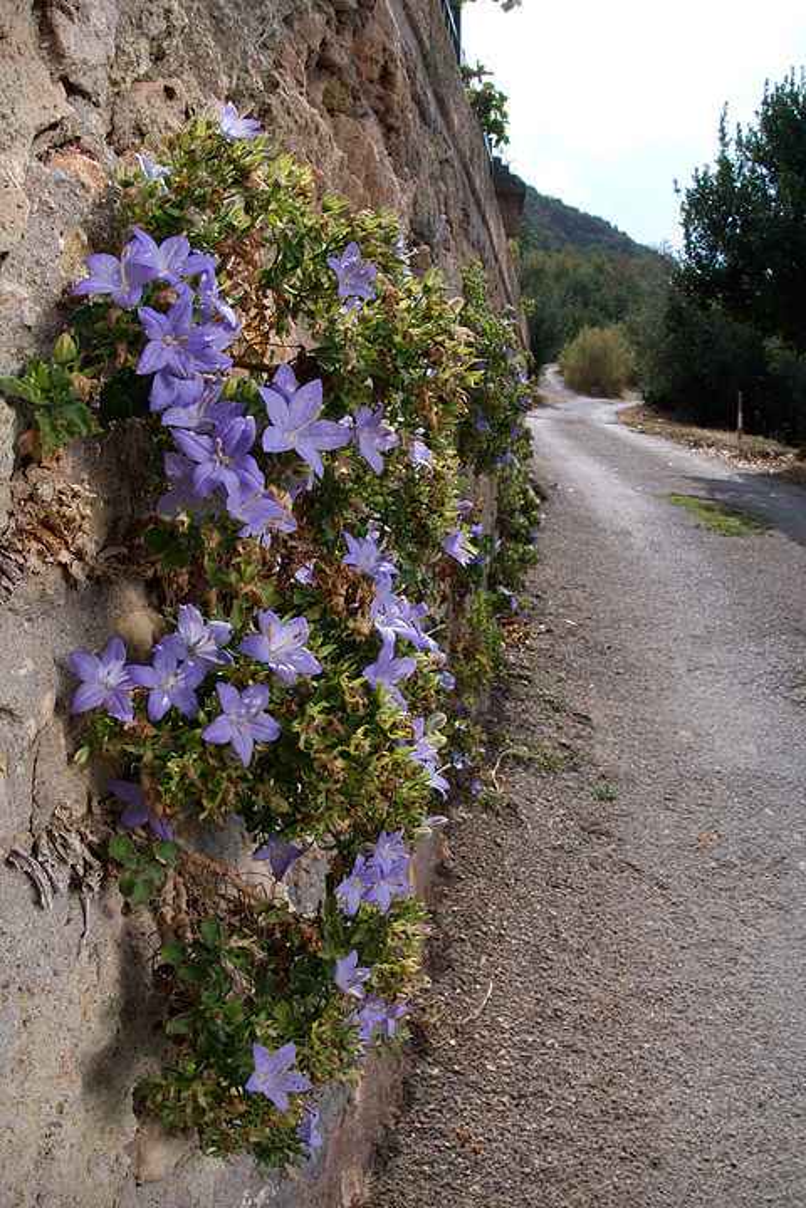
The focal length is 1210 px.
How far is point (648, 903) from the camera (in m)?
0.55
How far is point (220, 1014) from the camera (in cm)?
48.5
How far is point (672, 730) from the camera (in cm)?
59.8
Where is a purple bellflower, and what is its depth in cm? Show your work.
Location: (299, 420)
Edges: (274, 376), (323, 472)
Size in pixels = sqrt((323 - 274)^2 + (472 - 376)^2) = 108 px
Actual size ≈ 4.3 cm
Distance from the camera = focal length * actual size / size in pixels = 1210 * 4.3 / 108 = 48.2 cm
